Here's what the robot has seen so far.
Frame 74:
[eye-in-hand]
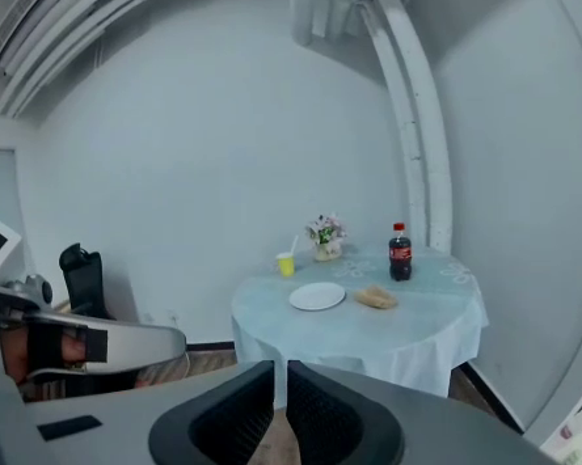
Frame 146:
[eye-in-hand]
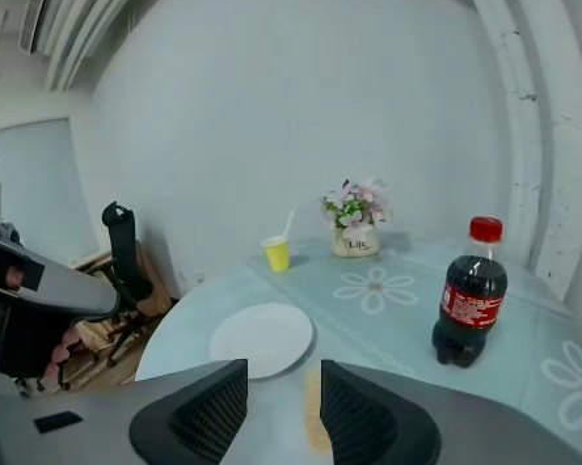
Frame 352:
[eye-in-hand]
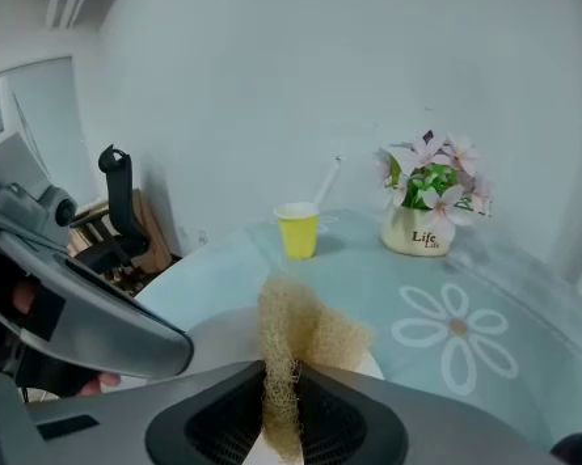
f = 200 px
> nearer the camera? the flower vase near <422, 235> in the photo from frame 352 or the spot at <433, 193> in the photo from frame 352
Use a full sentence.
Pretty sure it's the spot at <433, 193> in the photo from frame 352.
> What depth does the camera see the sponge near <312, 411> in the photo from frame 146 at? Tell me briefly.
Depth: 14.5 cm.
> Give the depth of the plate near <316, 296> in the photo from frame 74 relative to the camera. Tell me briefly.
About 52.4 cm from the camera.
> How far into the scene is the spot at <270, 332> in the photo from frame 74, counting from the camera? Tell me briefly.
40.0 cm.
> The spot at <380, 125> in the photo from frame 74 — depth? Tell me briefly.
110.9 cm.
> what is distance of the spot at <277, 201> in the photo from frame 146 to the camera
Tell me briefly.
About 97.5 cm.
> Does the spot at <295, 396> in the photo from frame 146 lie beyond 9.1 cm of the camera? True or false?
true
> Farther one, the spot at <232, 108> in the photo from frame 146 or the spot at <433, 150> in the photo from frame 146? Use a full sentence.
The farther one is the spot at <232, 108> in the photo from frame 146.
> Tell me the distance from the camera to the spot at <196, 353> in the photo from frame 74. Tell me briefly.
Roughly 131.8 cm.
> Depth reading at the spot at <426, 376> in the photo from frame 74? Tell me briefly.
Maybe 28.6 cm.
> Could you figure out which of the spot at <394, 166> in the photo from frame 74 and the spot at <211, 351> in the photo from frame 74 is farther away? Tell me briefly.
Probably the spot at <211, 351> in the photo from frame 74.
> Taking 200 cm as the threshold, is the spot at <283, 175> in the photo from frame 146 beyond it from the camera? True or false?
false
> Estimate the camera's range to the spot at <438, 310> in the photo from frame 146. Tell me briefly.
I'd say 24.9 cm.
